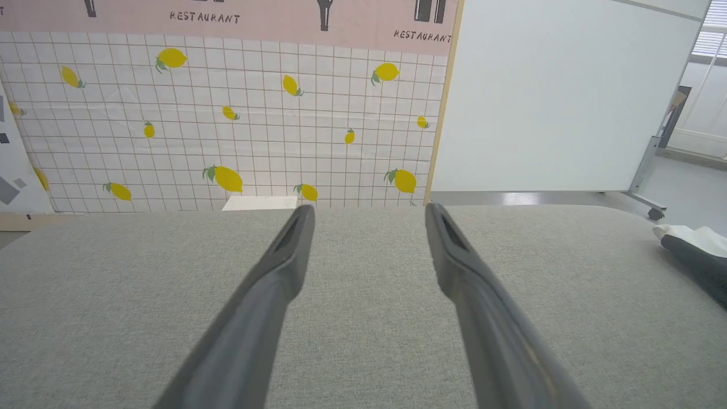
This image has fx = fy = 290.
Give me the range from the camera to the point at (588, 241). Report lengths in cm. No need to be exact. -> The depth is 43 centimetres.
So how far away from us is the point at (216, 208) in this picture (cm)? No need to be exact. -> Depth: 97 centimetres.
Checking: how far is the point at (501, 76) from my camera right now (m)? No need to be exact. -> Looks like 1.03 metres.
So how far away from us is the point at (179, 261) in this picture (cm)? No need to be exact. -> Roughly 33 centimetres from the viewpoint.
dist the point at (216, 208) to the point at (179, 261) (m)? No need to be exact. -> 0.71 metres or so.
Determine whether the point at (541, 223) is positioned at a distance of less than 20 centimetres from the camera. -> no
